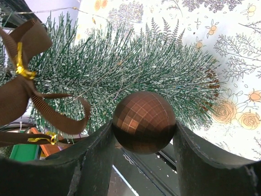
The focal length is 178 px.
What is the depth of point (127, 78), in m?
0.186
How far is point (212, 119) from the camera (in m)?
0.308
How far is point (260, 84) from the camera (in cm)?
25.9
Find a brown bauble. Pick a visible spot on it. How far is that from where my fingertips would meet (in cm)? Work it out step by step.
Where the fingertips would meet: at (142, 125), depth ≈ 14.9 cm
Brown bauble: at (145, 118), depth ≈ 11.8 cm
Forward = object depth - fingertip depth = 11.8 - 14.9 = -3.1 cm
Right of the fingertips ≈ 0.2 cm
Down from the fingertips ≈ -0.9 cm
Straight-line distance = sqrt(forward^2 + right^2 + down^2) = sqrt((-3.1)^2 + 0.2^2 + (-0.9)^2) = 3.2 cm
